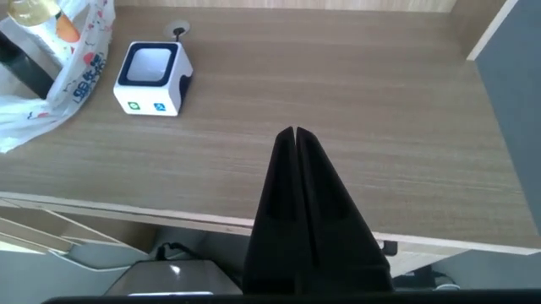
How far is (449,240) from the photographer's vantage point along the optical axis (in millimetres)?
323

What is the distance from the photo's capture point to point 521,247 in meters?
0.324

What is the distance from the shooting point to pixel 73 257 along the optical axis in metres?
0.964

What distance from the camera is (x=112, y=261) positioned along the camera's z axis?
95.0cm

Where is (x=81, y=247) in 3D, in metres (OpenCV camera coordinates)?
(-0.674, 0.345, 0.983)

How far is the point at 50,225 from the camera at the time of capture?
3.009 ft

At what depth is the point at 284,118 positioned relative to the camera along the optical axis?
421 mm

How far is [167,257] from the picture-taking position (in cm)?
95.9

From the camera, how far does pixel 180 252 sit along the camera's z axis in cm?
97.6

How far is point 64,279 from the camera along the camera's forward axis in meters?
0.928
